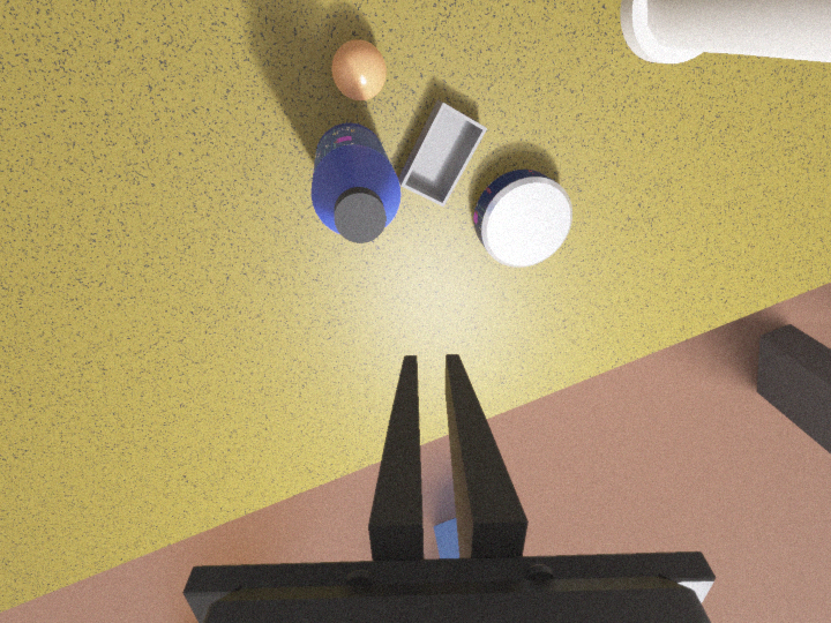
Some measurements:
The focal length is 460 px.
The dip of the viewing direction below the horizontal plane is 58 degrees.
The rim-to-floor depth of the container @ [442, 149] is 1.9 cm.
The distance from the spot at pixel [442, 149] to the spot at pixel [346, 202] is 16.9 cm.
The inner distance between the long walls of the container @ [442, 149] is 3.7 cm.
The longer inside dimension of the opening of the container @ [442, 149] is 6.7 cm.
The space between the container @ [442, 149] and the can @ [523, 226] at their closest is 3.2 cm.
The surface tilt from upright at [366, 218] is 90 degrees.
